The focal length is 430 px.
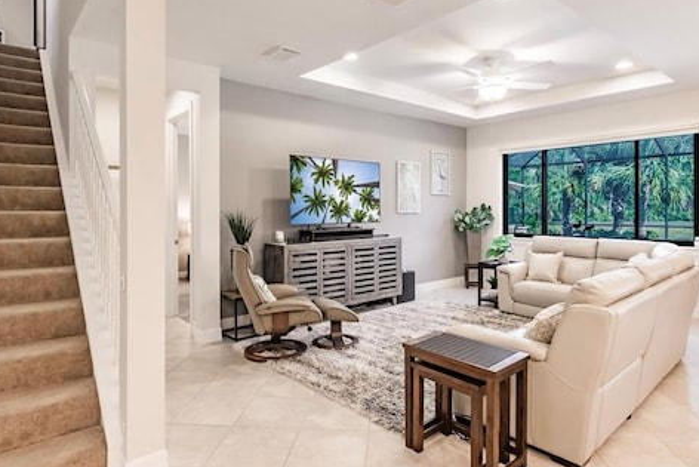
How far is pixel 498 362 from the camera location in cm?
209

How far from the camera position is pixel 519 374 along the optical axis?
2159mm

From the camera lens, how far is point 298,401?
306 cm

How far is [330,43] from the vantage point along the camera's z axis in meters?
3.70

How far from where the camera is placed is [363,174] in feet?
18.9

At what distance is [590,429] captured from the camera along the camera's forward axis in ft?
6.96

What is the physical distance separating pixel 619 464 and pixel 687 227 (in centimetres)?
441

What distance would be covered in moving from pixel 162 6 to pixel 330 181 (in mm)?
3334

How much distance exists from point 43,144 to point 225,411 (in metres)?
2.86

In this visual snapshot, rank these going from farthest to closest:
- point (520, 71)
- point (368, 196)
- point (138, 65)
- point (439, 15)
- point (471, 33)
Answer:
point (368, 196) → point (520, 71) → point (471, 33) → point (439, 15) → point (138, 65)

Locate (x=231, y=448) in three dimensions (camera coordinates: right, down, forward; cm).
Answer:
(-64, 118, 248)

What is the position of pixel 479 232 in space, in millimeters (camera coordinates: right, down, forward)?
(2284, -34, 7480)

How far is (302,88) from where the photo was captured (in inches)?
200

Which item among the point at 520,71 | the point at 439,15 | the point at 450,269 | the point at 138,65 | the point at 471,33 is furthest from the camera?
the point at 450,269

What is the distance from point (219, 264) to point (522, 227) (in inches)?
192

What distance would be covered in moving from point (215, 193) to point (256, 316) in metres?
1.42

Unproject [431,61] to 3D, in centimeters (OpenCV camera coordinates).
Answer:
(94, -194, 477)

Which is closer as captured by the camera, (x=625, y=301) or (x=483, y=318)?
(x=625, y=301)

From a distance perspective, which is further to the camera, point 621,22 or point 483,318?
point 483,318

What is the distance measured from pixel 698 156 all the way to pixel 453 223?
3.48 m

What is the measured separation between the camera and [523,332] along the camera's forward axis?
2542 millimetres

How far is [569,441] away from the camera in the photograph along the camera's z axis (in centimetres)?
215

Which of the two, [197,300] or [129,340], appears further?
[197,300]
